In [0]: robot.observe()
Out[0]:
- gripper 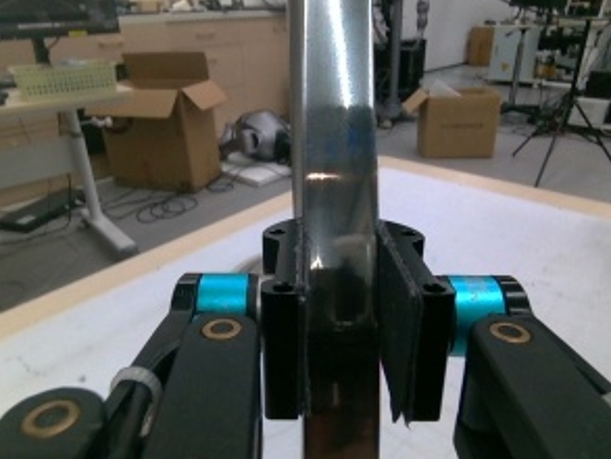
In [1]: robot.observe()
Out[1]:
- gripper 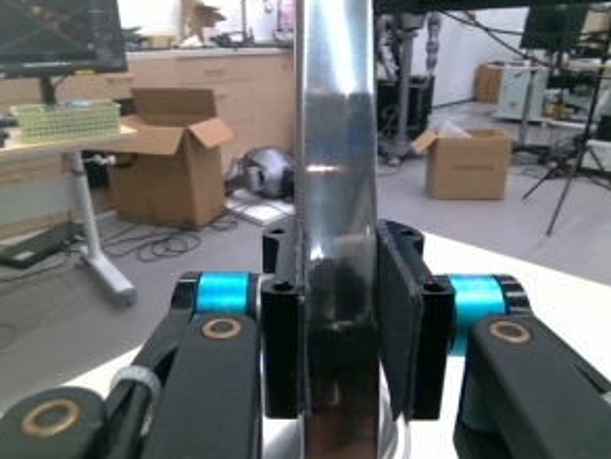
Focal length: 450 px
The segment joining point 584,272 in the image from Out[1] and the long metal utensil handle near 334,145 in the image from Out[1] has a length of 7.0 feet.
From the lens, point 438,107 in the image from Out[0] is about 8.6 feet away.
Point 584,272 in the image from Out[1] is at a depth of 6.2 feet.
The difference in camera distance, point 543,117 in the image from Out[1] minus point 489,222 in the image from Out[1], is 4.4 feet.
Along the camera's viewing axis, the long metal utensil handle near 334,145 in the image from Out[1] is 0.3 feet out.
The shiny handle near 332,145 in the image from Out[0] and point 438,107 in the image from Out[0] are 9.0 feet apart.
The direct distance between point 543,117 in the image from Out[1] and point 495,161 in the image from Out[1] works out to 4.9 feet.
